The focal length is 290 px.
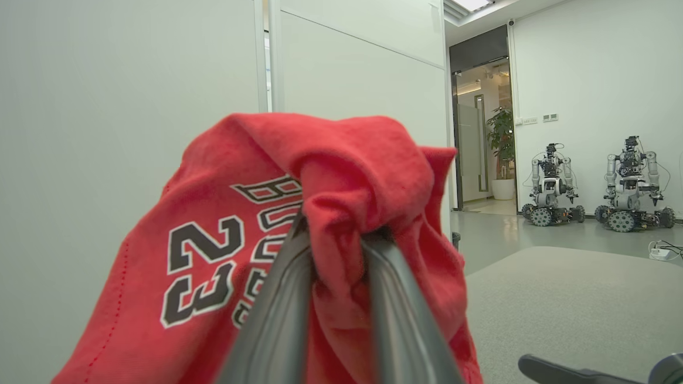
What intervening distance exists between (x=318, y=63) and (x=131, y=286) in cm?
100.4

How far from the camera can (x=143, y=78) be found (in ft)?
2.084

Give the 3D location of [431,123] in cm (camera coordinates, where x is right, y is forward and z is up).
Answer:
(43.7, 139.1, 33.1)

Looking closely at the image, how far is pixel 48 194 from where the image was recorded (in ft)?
1.730

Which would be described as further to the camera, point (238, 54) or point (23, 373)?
point (238, 54)

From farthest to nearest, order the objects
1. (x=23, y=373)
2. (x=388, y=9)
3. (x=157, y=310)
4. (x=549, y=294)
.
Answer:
1. (x=388, y=9)
2. (x=549, y=294)
3. (x=23, y=373)
4. (x=157, y=310)

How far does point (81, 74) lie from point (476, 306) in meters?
1.019

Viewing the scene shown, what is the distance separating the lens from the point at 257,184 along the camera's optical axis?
104 millimetres

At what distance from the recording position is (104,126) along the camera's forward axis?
1.925 ft

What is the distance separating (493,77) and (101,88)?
17.331 feet

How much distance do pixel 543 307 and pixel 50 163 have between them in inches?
43.24

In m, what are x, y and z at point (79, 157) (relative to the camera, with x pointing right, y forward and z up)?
(-0.550, 0.559, 0.071)

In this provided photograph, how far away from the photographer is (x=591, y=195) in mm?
3251

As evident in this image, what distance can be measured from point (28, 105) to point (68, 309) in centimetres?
41.8

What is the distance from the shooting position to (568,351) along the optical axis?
0.507m

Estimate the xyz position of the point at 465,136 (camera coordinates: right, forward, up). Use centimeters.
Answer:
(206.2, 478.6, 91.9)

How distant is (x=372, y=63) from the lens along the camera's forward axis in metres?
1.143

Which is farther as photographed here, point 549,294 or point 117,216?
point 549,294

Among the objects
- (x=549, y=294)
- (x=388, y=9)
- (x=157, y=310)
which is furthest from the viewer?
(x=388, y=9)

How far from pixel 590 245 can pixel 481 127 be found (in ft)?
9.493

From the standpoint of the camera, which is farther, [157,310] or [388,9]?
[388,9]

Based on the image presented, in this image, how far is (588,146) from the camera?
3.248m

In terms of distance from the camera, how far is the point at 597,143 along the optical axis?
3.174 meters
